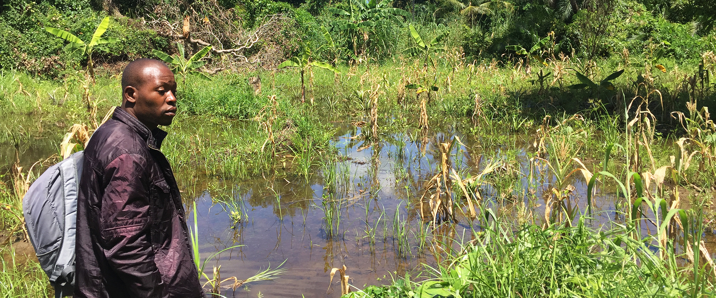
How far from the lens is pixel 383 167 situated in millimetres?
6516

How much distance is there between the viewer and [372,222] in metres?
4.86

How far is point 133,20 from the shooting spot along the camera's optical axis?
50.6 feet

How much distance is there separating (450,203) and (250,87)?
657 cm

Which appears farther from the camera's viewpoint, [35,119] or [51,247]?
[35,119]

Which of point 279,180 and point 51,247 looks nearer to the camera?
point 51,247

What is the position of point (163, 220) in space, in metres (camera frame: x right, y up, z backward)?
(-0.75, -0.27, -2.02)

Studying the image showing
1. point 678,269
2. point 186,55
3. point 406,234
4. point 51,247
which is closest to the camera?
point 51,247

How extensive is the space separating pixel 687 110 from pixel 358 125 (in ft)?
15.5

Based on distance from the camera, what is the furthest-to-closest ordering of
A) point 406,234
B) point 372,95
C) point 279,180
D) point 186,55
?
point 186,55, point 372,95, point 279,180, point 406,234

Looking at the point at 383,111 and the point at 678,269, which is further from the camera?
the point at 383,111

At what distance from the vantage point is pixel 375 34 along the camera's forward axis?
51.8ft

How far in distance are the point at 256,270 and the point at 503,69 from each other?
10.7 meters

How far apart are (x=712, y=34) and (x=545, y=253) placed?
540 inches

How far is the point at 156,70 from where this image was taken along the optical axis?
199 cm

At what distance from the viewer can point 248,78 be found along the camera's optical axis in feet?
35.9

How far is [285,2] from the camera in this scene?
17750mm

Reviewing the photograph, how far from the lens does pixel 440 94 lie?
9945mm

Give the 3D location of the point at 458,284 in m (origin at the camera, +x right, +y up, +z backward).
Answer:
(0.47, -0.64, -2.49)

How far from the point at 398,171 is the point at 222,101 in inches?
179

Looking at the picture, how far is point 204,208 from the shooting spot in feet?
17.5

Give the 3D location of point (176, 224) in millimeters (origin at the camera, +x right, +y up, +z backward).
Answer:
(-722, -299, -2096)

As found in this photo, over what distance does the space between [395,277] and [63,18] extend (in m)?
14.9
